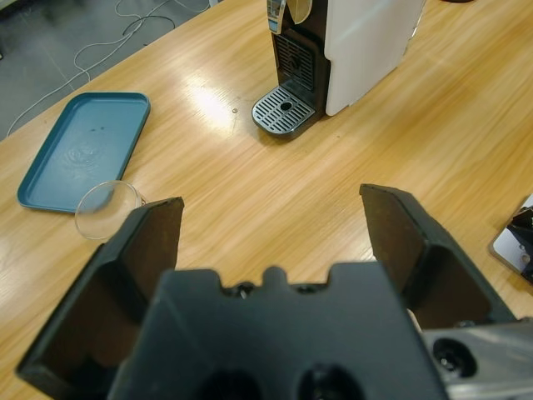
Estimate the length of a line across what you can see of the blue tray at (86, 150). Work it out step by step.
Actual span ≈ 23.8 cm
Edge pixels: (54, 210), (119, 92)
Apparent span = √((119 − 54)² + (210 − 92)²) = 135 px
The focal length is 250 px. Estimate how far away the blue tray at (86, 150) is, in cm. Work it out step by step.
Distance = focal length × actual span / apparent span = 250 × 23.8 / 135 = 44.1 cm
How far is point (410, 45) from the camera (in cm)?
44.5
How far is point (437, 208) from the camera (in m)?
0.323
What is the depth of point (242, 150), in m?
0.390
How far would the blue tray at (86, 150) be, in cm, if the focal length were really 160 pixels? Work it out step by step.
Distance = focal length × actual span / apparent span = 160 × 23.8 / 135 = 28.2 cm
